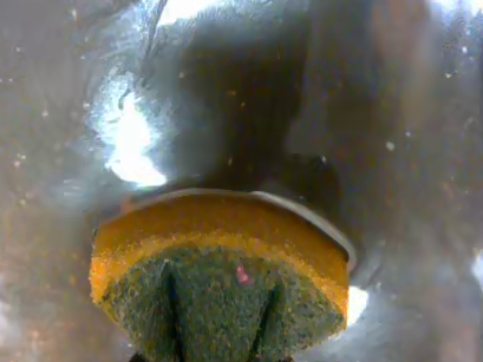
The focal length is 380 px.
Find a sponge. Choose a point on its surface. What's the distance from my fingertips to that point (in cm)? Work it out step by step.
Where the fingertips would meet: pixel (210, 334), depth ≈ 9.5 cm
Sponge: pixel (221, 243), depth ≈ 7.2 cm
Forward = object depth − fingertip depth = 7.2 − 9.5 = -2.3 cm
Right of the fingertips ≈ 0.2 cm
Down from the fingertips ≈ -2.6 cm
Distance = √(forward² + right² + down²) = √((-2.3)² + 0.2² + (-2.6)²) = 3.5 cm
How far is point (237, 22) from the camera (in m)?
0.074
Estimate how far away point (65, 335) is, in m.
0.098
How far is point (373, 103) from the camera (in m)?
0.077
